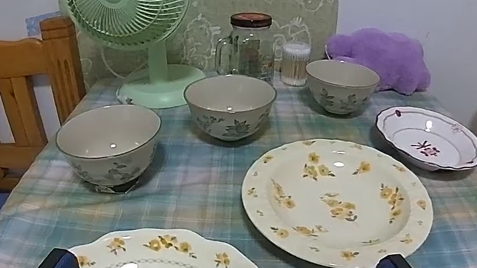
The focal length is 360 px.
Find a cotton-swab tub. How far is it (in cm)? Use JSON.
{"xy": [296, 64], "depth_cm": 64.7}
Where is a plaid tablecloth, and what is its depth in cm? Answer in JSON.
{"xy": [200, 198], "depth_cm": 39.6}
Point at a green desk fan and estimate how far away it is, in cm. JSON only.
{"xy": [131, 2], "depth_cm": 45.7}
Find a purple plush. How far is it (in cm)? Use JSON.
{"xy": [381, 60], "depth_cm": 62.5}
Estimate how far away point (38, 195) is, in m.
0.40
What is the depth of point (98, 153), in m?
0.42
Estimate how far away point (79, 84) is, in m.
0.73
